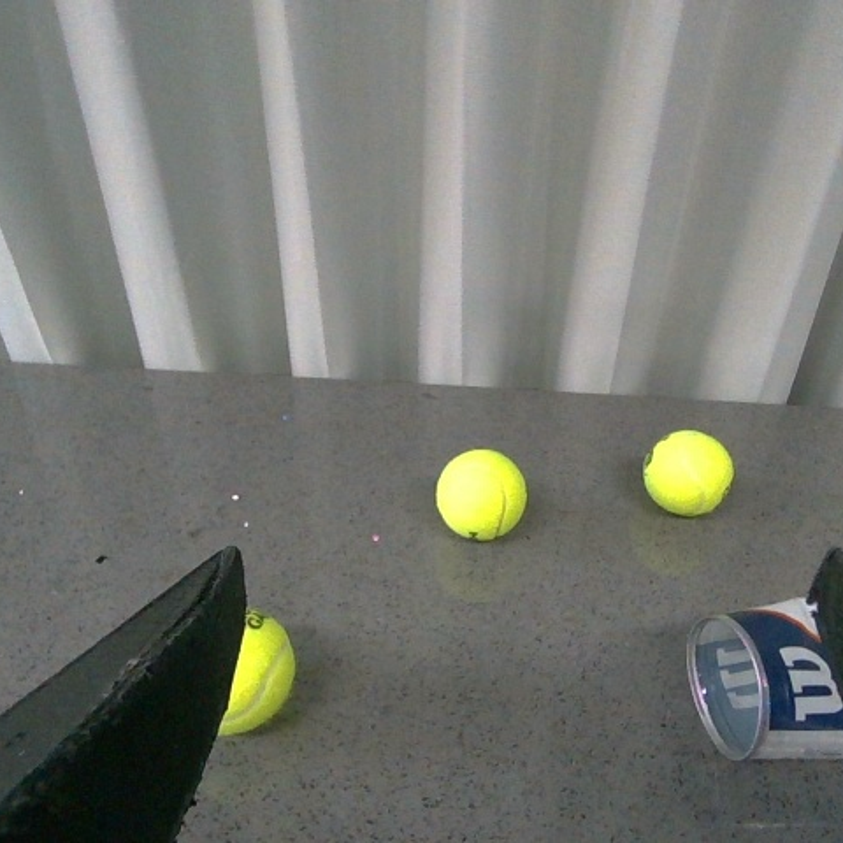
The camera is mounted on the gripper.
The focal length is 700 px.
<question>How much must you move, and which ways, to put your fingers on the can at x=768, y=701?
A. right by 14.8 cm, up by 22.7 cm and forward by 16.1 cm
B. right by 14.8 cm, down by 22.7 cm and forward by 16.1 cm
C. left by 14.8 cm, up by 22.7 cm and forward by 16.1 cm
D. left by 14.8 cm, down by 22.7 cm and forward by 16.1 cm</question>
<answer>B.</answer>
